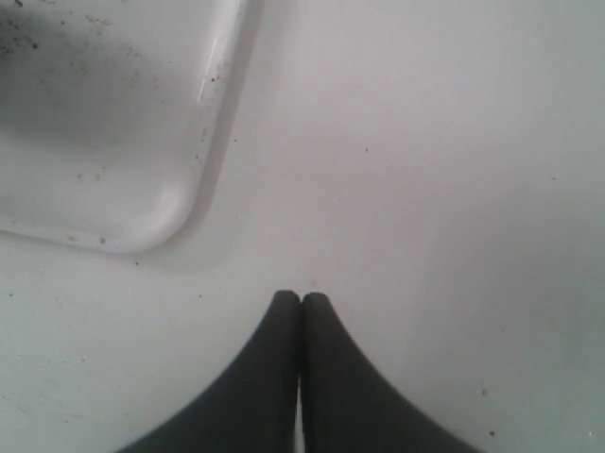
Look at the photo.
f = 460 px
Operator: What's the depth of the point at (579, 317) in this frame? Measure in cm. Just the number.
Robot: 25.3
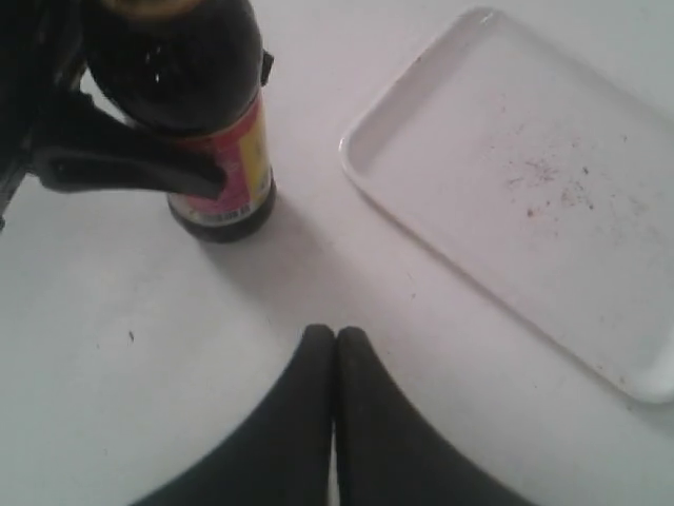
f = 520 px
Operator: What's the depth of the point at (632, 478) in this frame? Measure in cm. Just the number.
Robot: 29.5
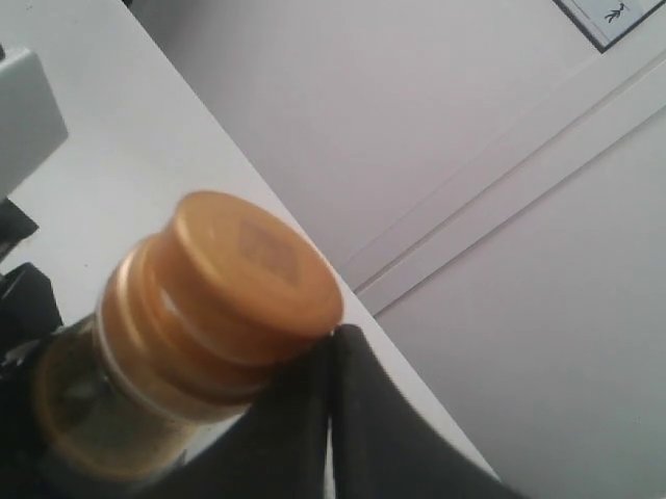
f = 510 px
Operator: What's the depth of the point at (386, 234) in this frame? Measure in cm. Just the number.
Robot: 104.7
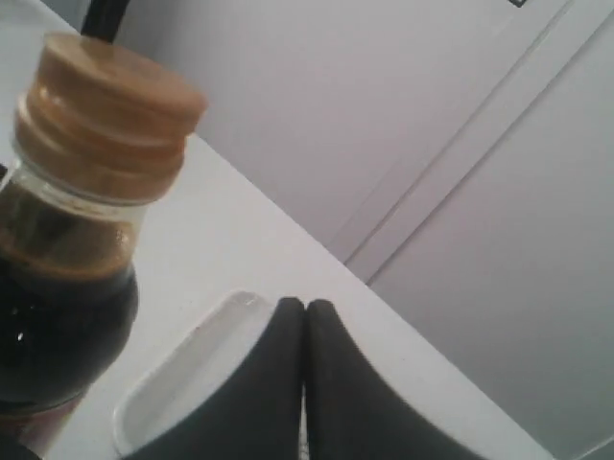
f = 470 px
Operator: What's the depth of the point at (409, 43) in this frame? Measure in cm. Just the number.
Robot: 92.9
